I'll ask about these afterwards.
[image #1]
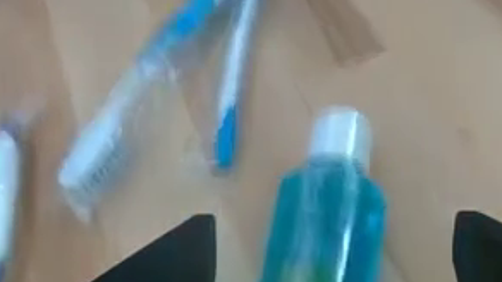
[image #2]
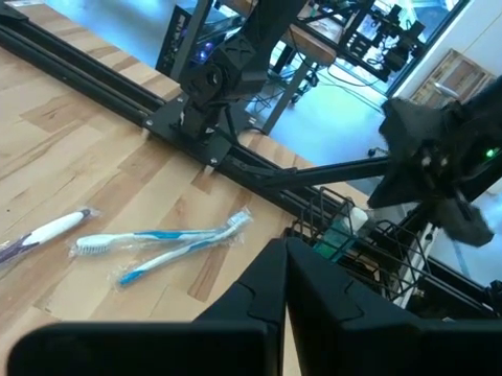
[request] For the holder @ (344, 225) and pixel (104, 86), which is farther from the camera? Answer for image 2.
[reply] My answer is pixel (104, 86).
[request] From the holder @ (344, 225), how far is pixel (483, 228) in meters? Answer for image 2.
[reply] My estimate is 0.147 m.
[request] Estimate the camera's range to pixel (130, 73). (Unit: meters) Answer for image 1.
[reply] Roughly 0.243 m.
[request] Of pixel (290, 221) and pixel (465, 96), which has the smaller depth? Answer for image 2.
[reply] I'd say pixel (290, 221).
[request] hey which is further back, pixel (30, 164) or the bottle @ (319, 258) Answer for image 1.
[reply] Pixel (30, 164) is the farther one.
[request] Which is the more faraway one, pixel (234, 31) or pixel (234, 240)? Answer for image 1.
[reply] Pixel (234, 31).
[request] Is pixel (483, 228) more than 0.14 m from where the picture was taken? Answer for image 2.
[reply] Yes.
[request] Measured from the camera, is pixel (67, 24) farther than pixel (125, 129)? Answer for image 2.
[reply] Yes.
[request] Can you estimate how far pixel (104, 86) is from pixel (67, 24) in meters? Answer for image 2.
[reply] It comes to 0.216 m.
